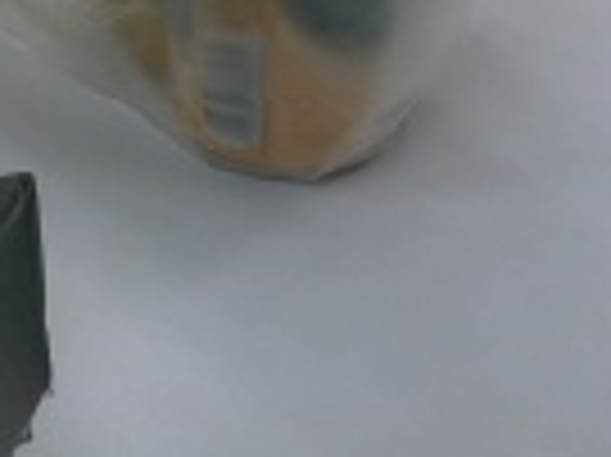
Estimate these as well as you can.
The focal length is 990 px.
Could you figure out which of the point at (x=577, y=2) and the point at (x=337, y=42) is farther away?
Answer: The point at (x=577, y=2).
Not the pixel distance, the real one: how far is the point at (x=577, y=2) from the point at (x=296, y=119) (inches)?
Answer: 5.3 inches.
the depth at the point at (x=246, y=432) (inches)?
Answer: 7.8 inches.
